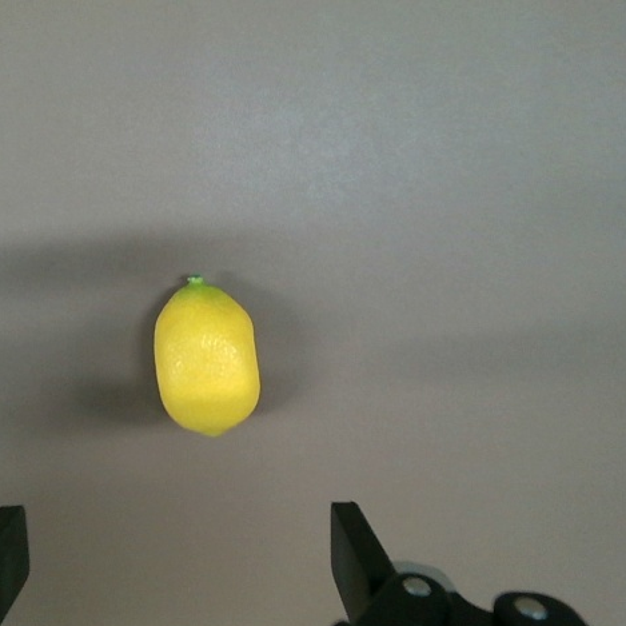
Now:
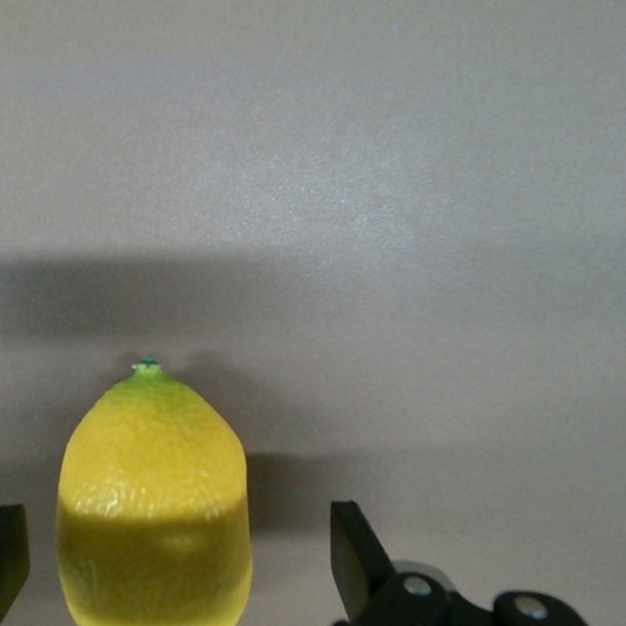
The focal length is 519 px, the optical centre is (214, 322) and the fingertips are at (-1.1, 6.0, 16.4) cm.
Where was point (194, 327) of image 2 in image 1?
[219, 257]
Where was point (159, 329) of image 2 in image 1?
[198, 259]
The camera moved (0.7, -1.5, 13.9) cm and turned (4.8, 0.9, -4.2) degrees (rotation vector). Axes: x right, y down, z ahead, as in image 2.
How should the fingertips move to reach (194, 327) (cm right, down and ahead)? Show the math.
Same point in image 1: (219, 257)
Lens distortion: small
Corrected for the turn = (219, 257) rotated by (-4.8, -0.9, 4.2) degrees = (214, 301)
Parallax in y = 301 - 327 = -26 px
Pixels from centre = 301 - 322 = -21 px
Depth = (focal length * move down - pixels from centre * move ahead) / parallax = (519 * (-1.5) - (-21) * 13.9) / (-26) = (-778.5 - (-291.9)) / (-26) = -486.6 / (-26) = 18.7 cm
Right of the camera = (x - centre x) * depth / focal length = (194 - 214) * 18.7 / 519 = -0.7 cm
Down from the camera = (y - centre y) * depth / focal length = (327 - 322) * 18.7 / 519 = 0.2 cm
From the fingertips = (right, down, depth) - fingertips = (-0.7, 0.2, 18.7) - (-1.1, 6.0, 16.4) = (0.4, -5.8, 2.3) cm
Between the fingers? no
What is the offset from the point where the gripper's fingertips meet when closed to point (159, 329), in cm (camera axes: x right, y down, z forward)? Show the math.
Same point in image 1: (198, 259)
Lens distortion: small
Corrected for the turn = (198, 259) rotated by (-4.8, -0.9, 4.2) degrees = (193, 301)
Parallax in x = 193 - 159 = 34 px
Pixels from centre = 193 - 214 = -21 px
Depth = (focal length * move right - pixels from centre * move ahead) / parallax = (519 * 0.7 - (-21) * 13.9) / 34 = (363.3 - (-291.9)) / 34 = 655.2 / 34 = 19.3 cm
Right of the camera = (x - centre x) * depth / focal length = (159 - 214) * 19.3 / 519 = -2.0 cm
Down from the camera = (y - centre y) * depth / focal length = (329 - 322) * 19.3 / 519 = 0.3 cm
From the fingertips = (right, down, depth) - fingertips = (-2.0, 0.3, 19.3) - (-1.1, 6.0, 16.4) = (-0.9, -5.7, 2.9) cm
Between the fingers? no
